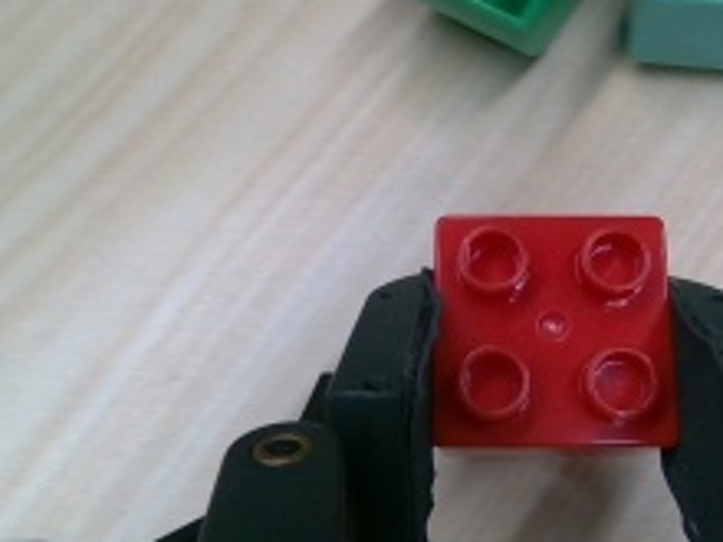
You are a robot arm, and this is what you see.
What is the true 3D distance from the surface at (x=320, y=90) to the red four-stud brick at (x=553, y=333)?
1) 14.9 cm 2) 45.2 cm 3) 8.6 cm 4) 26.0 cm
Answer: 3) 8.6 cm
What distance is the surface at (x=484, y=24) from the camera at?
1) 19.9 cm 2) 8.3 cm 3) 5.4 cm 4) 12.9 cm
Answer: 4) 12.9 cm
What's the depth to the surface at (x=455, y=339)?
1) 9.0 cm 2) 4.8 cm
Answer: 1) 9.0 cm
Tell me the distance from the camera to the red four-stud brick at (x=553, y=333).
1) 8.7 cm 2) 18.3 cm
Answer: 1) 8.7 cm
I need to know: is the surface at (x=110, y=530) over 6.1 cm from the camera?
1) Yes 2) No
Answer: 1) Yes
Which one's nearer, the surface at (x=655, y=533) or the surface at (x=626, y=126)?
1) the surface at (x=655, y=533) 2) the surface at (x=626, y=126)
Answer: 1) the surface at (x=655, y=533)
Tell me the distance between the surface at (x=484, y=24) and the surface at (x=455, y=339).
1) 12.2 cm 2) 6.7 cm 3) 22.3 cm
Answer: 2) 6.7 cm
